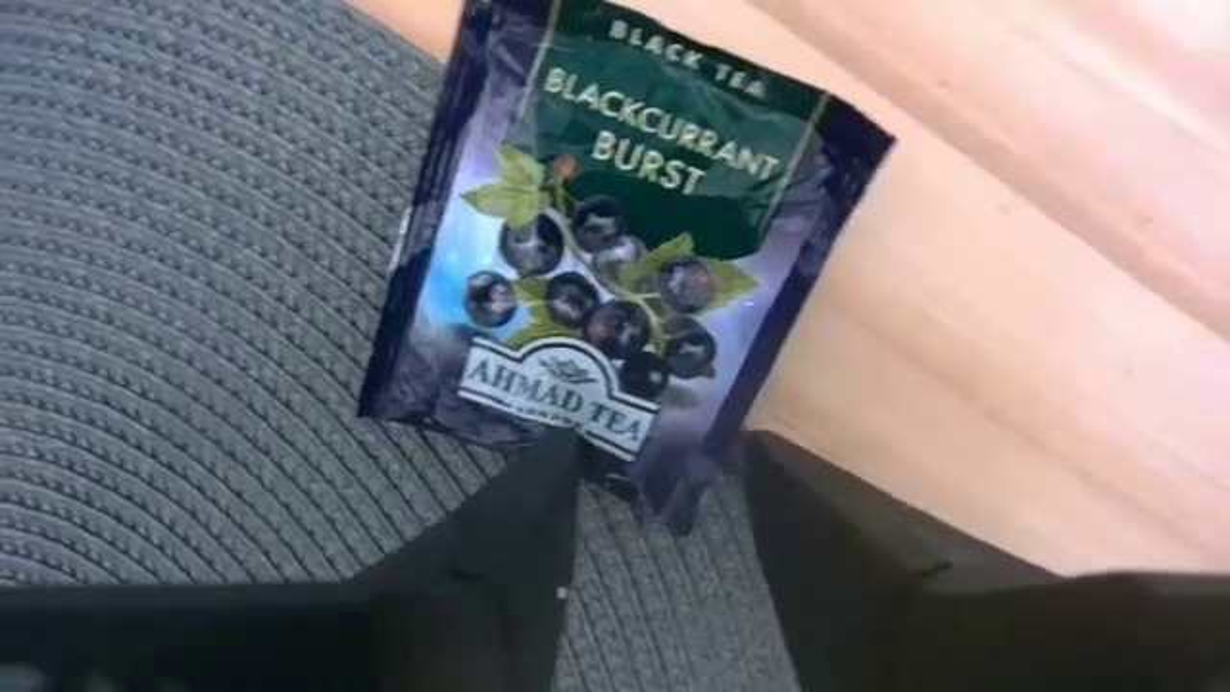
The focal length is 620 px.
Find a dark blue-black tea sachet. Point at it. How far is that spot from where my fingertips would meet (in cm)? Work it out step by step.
Where the fingertips would meet: at (670, 455), depth ≈ 10.9 cm
Dark blue-black tea sachet: at (646, 173), depth ≈ 9.5 cm
Forward = object depth − fingertip depth = 9.5 − 10.9 = -1.4 cm
Right of the fingertips ≈ -0.5 cm
Down from the fingertips ≈ -4.5 cm
Straight-line distance = √(forward² + right² + down²) = √((-1.4)² + (-0.5)² + (-4.5)²) = 4.7 cm
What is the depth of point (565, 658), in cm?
12.1
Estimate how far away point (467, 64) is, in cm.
9.4
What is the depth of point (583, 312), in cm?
9.9
